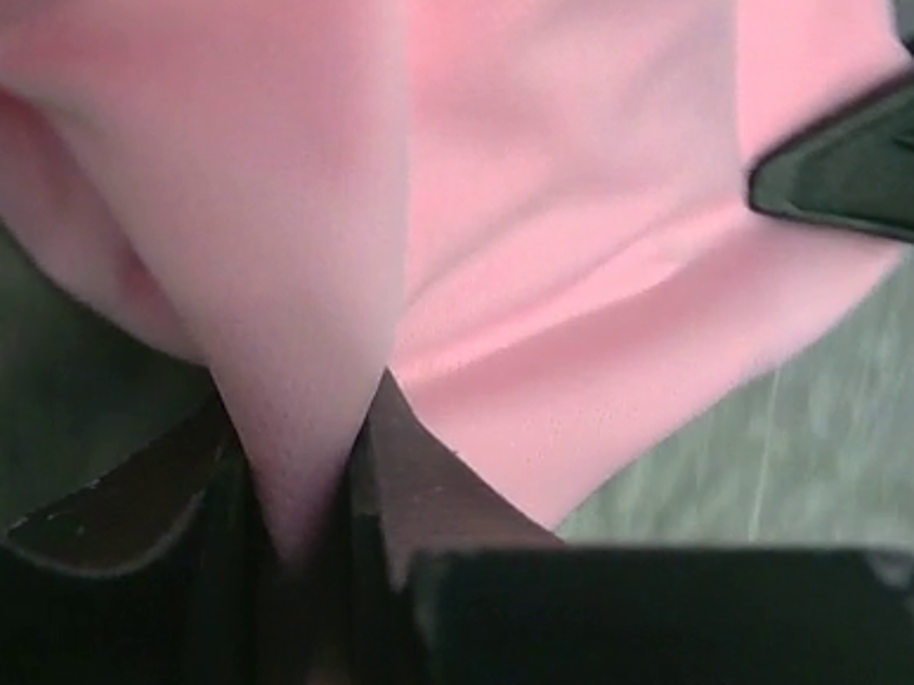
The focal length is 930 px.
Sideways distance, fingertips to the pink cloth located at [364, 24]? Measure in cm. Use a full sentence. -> The lateral offset of the pink cloth from the gripper fingertips is 0.7 centimetres to the right.
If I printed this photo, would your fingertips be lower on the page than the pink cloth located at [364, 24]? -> Yes.
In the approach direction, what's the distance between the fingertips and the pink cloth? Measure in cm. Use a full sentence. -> Projected onto the approach axis, the distance from the fingertips to the pink cloth comes to 3.3 centimetres.
